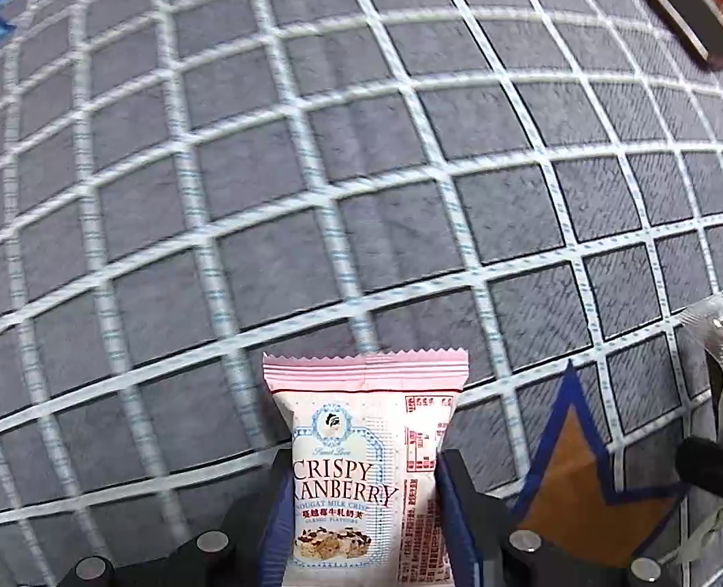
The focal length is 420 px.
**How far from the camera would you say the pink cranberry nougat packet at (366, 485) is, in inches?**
4 in.

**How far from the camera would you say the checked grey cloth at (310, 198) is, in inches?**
6 in.

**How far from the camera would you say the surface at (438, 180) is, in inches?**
6 in.

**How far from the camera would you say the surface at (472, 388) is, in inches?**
5 in.

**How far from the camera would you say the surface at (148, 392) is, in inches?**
5 in.

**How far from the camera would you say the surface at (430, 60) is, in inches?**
6 in.

